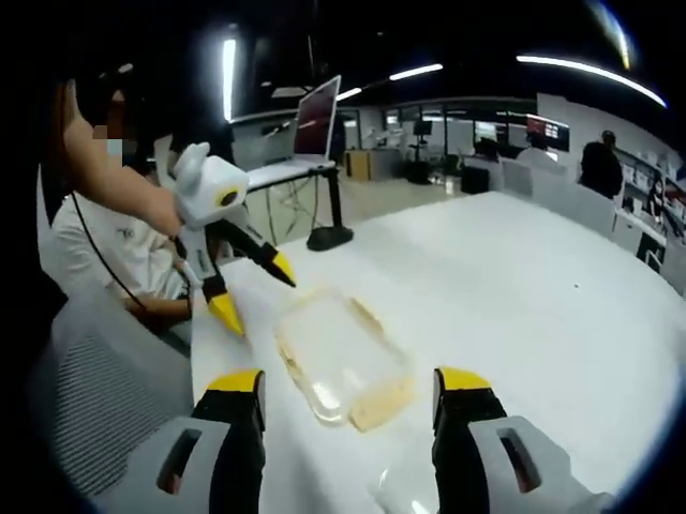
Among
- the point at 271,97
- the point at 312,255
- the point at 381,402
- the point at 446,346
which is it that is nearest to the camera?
the point at 381,402

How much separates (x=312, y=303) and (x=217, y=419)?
0.255 meters

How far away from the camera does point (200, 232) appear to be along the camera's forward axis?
21.3 cm

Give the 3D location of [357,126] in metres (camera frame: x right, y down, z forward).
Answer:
(0.259, -3.271, 4.684)

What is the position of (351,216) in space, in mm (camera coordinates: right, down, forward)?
(56, -600, 2816)

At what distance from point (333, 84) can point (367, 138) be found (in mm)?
4901

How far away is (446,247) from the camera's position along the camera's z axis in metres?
0.429

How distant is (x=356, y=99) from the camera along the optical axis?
4.358 m

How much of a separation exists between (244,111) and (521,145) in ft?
18.988

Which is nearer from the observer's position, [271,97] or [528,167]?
[528,167]

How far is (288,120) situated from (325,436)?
527.7 cm

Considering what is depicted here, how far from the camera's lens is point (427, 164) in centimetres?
418.0

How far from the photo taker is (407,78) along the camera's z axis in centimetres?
371.1

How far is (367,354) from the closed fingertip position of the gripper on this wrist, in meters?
0.113

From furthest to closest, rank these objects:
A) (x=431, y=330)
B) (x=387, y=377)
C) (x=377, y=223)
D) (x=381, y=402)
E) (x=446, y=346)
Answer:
(x=377, y=223) > (x=431, y=330) > (x=446, y=346) > (x=387, y=377) > (x=381, y=402)

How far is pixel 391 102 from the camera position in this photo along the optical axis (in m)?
4.207

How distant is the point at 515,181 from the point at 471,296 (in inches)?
72.52

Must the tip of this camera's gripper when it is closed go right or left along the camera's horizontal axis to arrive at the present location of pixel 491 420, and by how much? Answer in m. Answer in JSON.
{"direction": "right", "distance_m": 0.041}

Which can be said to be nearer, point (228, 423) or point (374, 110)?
point (228, 423)

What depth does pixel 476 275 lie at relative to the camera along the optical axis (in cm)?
33.7

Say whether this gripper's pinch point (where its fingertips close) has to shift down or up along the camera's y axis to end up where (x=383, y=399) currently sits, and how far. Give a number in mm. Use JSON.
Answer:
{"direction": "down", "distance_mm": 70}

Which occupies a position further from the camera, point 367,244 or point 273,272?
point 367,244

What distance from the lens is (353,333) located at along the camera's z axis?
261mm

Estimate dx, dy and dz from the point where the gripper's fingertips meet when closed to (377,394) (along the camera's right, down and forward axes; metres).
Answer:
(0.018, 0.068, 0.060)

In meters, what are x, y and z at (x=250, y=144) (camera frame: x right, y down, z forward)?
(-2.085, -2.614, 4.106)

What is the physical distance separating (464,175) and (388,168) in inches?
65.43

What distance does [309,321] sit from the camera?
282 mm
